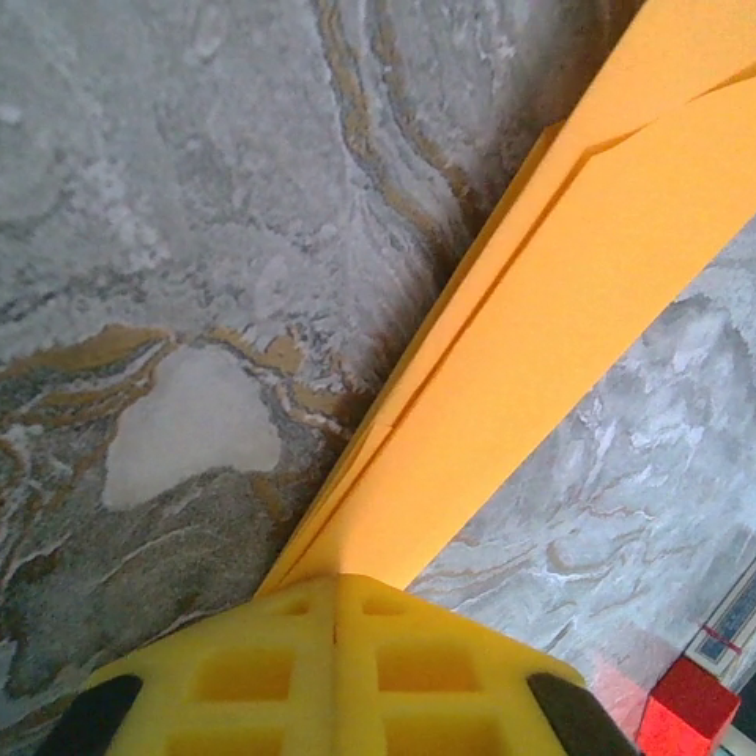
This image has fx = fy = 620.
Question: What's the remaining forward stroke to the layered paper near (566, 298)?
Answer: 0.7 inches

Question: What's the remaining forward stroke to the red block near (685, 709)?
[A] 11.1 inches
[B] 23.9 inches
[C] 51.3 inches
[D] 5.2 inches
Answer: D

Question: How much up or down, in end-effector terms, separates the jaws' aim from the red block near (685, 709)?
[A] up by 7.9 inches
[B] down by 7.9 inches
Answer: B

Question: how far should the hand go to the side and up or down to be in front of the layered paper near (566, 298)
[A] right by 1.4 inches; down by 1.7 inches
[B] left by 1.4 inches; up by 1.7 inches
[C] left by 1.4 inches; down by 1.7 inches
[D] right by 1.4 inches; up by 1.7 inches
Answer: D

